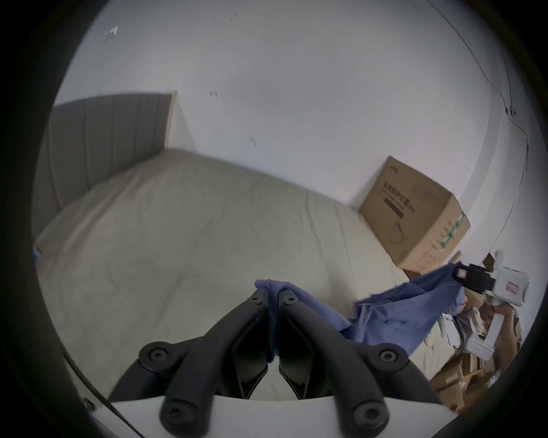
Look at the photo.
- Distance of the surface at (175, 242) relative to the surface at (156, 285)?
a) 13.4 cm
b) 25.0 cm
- a) 13.4 cm
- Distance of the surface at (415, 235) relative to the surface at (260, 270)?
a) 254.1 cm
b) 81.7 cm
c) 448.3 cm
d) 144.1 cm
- b) 81.7 cm
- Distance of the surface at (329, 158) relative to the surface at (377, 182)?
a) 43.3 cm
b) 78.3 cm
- a) 43.3 cm
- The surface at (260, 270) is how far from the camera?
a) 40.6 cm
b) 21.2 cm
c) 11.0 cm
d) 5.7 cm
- a) 40.6 cm
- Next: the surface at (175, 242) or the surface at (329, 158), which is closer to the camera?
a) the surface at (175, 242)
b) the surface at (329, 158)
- a) the surface at (175, 242)
